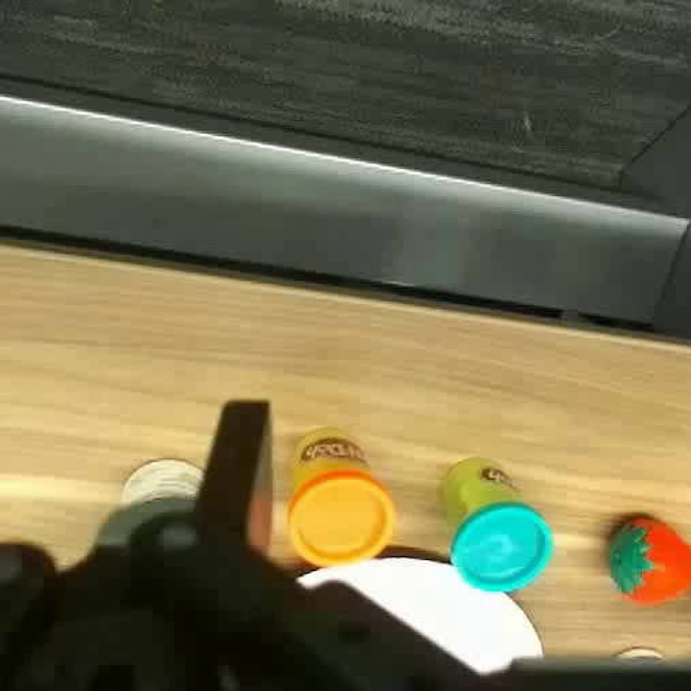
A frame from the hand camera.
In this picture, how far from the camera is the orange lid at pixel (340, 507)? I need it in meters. About 0.459 meters.
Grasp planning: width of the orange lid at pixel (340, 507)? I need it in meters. Close to 0.050 meters.
